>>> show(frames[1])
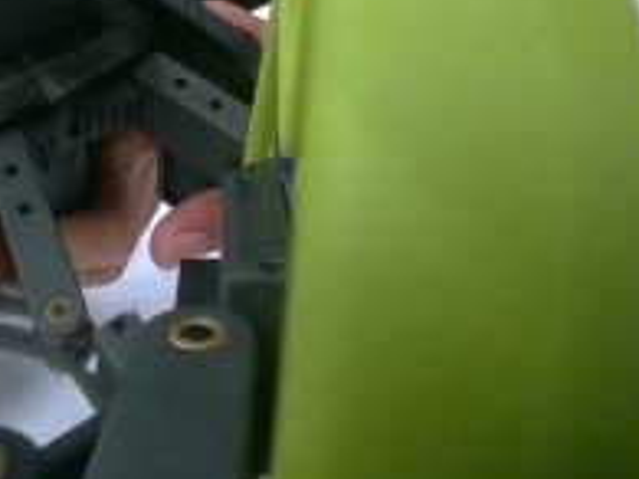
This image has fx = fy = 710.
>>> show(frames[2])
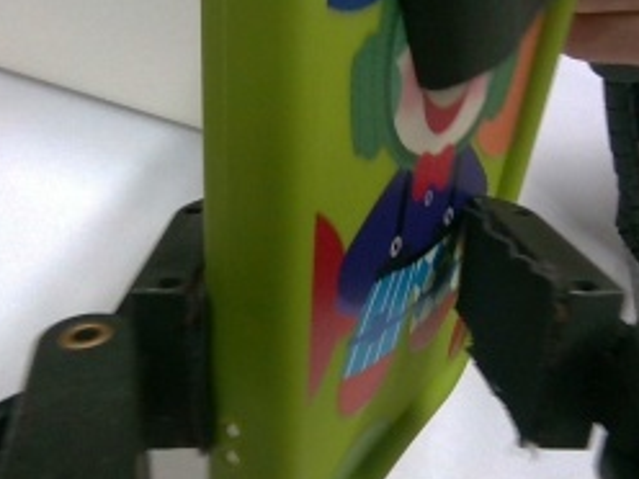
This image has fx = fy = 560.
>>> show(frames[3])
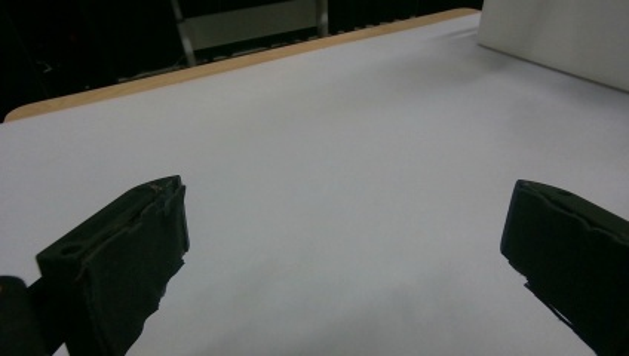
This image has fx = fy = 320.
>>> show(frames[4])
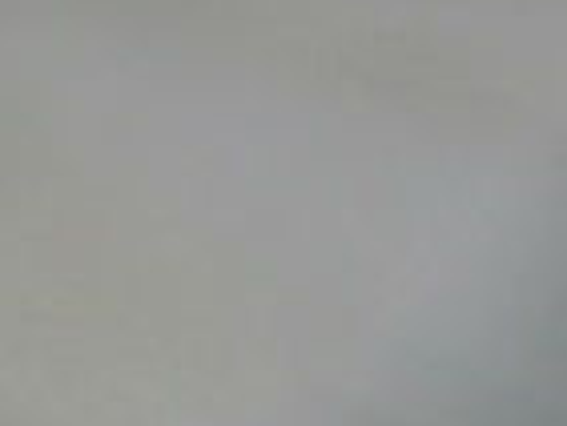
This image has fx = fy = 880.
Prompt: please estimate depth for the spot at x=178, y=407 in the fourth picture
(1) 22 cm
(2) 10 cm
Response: 1

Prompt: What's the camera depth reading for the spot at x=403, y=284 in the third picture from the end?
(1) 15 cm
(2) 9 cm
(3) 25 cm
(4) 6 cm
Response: 2

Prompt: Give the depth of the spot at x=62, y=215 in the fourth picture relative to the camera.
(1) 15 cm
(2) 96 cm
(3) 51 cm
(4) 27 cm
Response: 4

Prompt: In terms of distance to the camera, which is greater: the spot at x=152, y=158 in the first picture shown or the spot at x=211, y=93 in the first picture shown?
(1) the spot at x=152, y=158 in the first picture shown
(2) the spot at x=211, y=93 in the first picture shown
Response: 1

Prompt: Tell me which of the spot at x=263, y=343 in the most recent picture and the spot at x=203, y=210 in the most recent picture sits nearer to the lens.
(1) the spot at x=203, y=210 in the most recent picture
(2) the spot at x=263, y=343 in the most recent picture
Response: 2

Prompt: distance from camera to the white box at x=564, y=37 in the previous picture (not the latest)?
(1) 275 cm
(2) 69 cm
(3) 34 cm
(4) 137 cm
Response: 3

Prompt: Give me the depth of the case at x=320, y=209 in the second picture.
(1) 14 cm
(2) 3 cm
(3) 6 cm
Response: 3

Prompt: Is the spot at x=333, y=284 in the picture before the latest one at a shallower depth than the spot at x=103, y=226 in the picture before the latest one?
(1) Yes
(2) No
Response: 2

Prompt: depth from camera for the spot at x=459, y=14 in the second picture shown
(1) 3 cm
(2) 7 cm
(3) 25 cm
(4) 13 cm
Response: 2

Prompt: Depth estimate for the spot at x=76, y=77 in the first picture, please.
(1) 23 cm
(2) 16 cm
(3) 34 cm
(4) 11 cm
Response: 2

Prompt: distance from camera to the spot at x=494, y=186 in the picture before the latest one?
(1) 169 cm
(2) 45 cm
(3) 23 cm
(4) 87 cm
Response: 3

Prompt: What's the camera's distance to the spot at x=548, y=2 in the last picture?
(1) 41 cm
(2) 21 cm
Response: 1

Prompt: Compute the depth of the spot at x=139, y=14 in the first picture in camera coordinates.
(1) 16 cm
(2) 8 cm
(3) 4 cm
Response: 1

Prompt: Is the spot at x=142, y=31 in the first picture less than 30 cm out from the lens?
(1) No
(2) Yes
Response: 2

